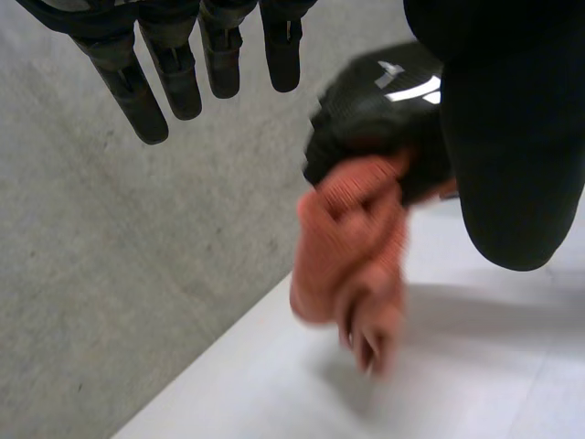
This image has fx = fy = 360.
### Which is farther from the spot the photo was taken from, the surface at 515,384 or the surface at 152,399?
That would be the surface at 152,399.

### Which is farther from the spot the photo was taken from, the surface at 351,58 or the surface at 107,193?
That would be the surface at 351,58.

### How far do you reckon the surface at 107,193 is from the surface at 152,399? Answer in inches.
I get 14.7 inches.

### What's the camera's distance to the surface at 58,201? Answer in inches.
The camera is 23.2 inches from the surface at 58,201.

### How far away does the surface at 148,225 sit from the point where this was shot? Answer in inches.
Around 25.8 inches.

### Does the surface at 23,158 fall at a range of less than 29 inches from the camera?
Yes

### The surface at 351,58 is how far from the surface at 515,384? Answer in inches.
Somewhere around 34.3 inches.

